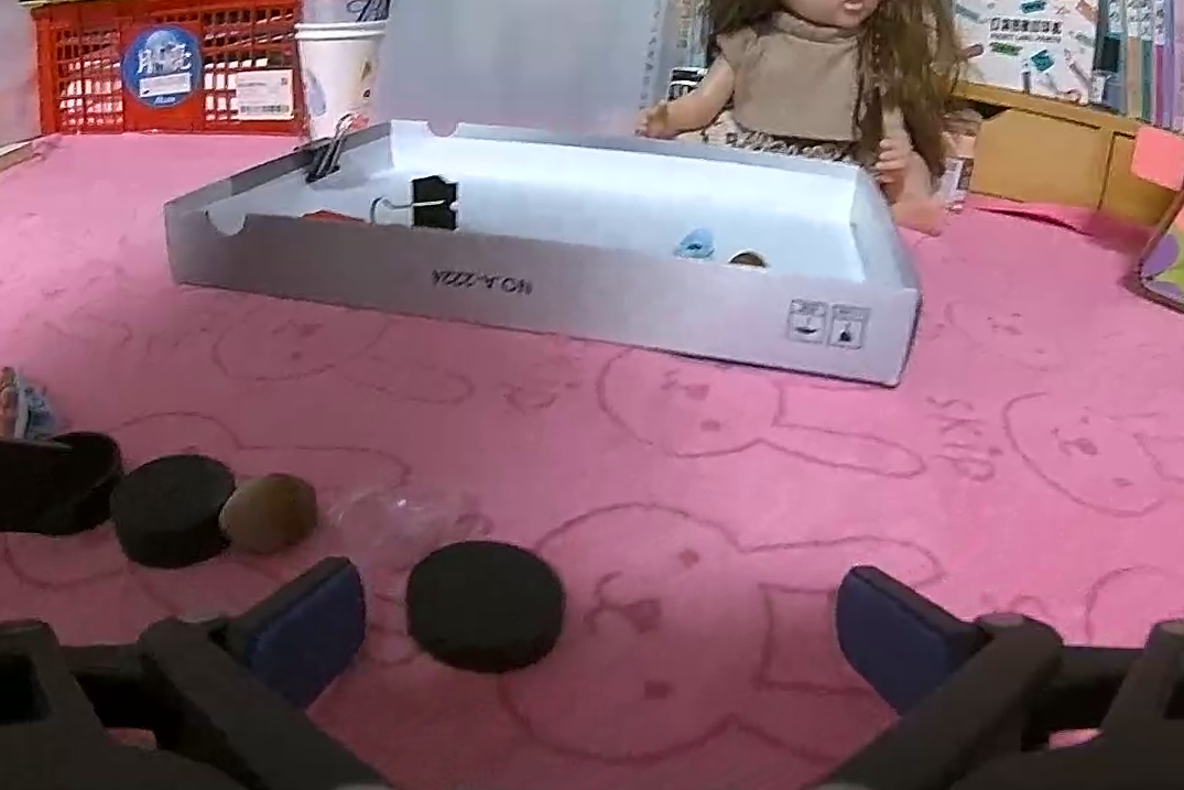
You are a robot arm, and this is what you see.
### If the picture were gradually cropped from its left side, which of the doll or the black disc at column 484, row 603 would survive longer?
The doll.

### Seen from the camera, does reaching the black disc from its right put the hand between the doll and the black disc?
Yes.

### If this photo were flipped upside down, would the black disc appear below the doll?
No.

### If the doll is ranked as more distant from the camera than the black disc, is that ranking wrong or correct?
Correct.

